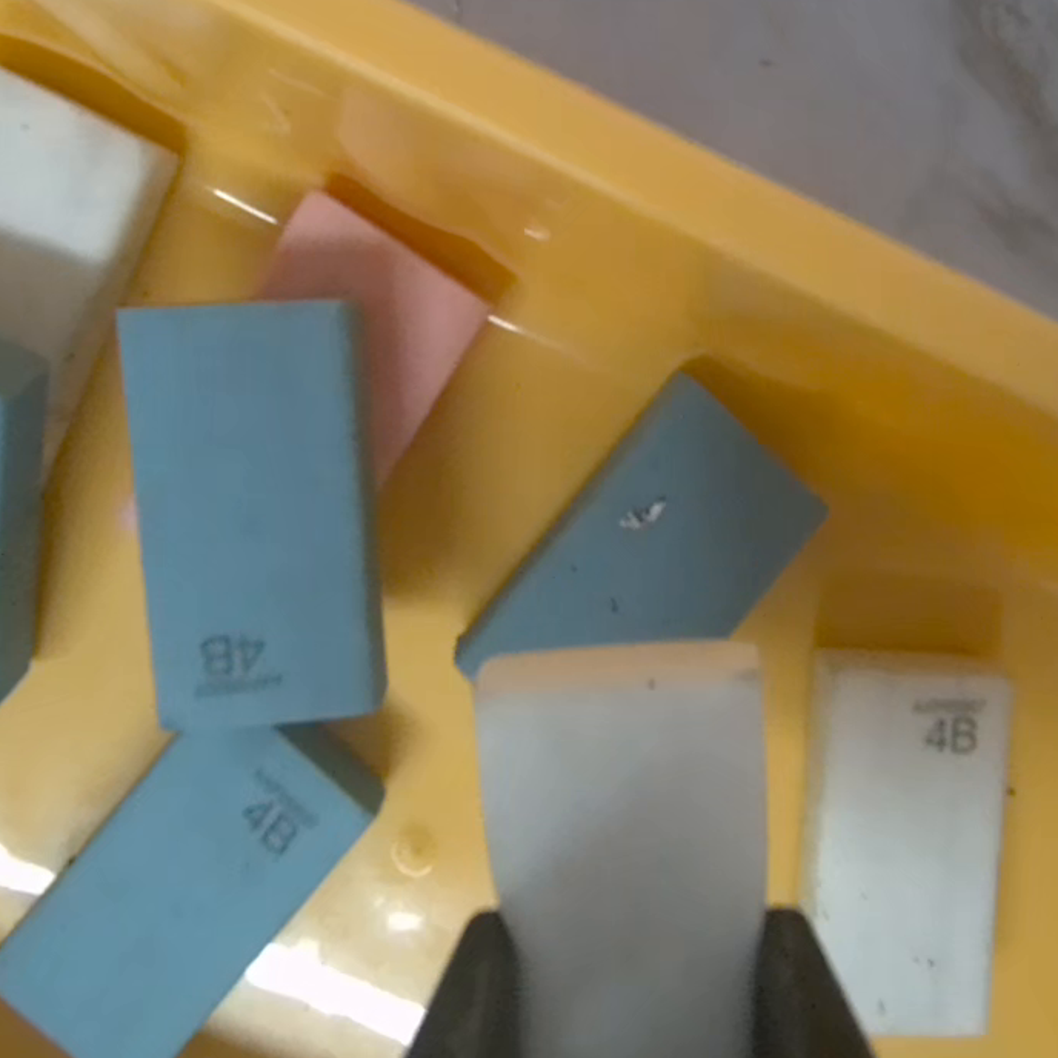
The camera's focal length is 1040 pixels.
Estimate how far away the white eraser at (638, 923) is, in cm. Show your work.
Actual size ~ 2.1 cm
Opposite edges: (509, 930), (761, 918)
Size in pixels = sqrt((761 - 509)**2 + (930 - 918)**2) = 252 px
Depth = focal length * actual size / size in pixels = 1040 * 2.1 / 252 = 8.7 cm
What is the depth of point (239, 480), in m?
0.11
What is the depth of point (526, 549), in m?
0.13
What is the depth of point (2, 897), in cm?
13.4
